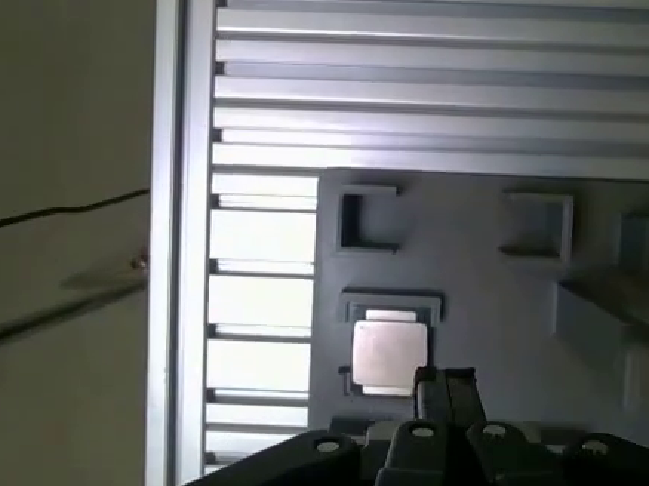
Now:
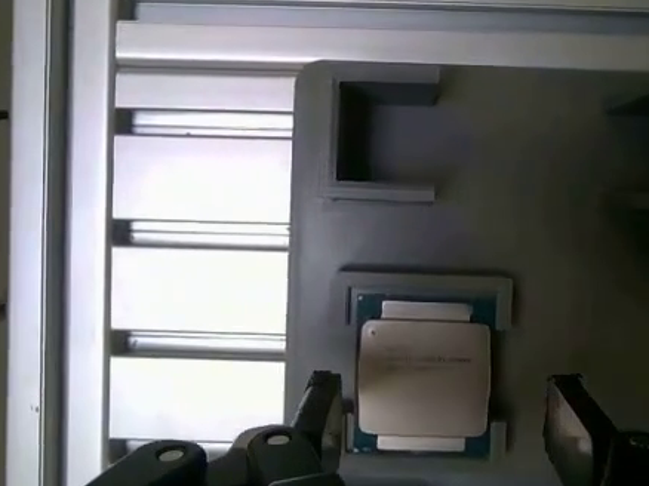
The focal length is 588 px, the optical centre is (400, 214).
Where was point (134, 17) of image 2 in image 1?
[222, 139]
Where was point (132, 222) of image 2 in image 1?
[219, 260]
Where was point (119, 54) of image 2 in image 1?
[213, 161]
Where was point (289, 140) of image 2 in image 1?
[313, 214]
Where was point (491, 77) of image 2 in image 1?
[432, 179]
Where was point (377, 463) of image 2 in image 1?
[362, 401]
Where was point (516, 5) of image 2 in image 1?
[449, 134]
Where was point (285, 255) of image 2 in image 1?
[311, 282]
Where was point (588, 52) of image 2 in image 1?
[492, 163]
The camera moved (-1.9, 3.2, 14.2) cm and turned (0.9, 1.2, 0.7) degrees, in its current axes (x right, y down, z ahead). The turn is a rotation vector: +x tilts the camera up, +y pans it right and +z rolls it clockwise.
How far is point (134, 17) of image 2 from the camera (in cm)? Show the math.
Same point in image 1: (222, 139)
Lens distortion: small
Without the rotation = (222, 139) rotated by (-0.9, -1.2, -0.7) degrees = (208, 150)
Shift in y = 150 - 17 = 133 px
Pixels from centre = 150 - 214 = -64 px
Depth = (focal length * move down - pixels from centre * move ahead) / shift = (588 * 3.2 - (-64) * 14.2) / 133 = (1881.6 - (-908.8)) / 133 = 2790.4 / 133 = 21.0 cm
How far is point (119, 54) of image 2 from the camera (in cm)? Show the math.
Same point in image 1: (213, 161)
Lens distortion: small
Without the rotation = (213, 161) rotated by (-0.9, -1.2, -0.7) degrees = (199, 172)
Shift in y = 172 - 54 = 118 px
Pixels from centre = 172 - 214 = -42 px
Depth = (focal length * move down - pixels from centre * move ahead) / shift = (588 * 3.2 - (-42) * 14.2) / 118 = (1881.6 - (-596.4)) / 118 = 2478 / 118 = 21.0 cm
